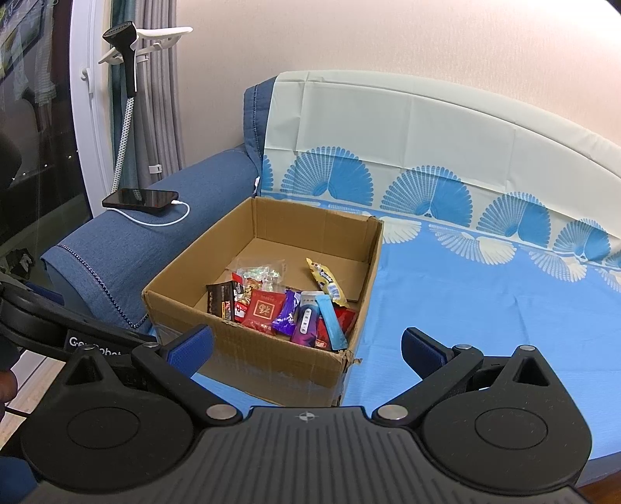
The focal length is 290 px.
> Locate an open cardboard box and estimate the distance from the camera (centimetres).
272,360, 31.0 centimeters
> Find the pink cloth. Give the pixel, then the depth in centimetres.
Pink cloth not found.
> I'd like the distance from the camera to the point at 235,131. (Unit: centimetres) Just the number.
102.1
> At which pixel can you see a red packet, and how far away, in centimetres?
263,311, 43.3 centimeters
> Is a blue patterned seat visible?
Yes.
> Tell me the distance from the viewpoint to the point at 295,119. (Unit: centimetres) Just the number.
75.9
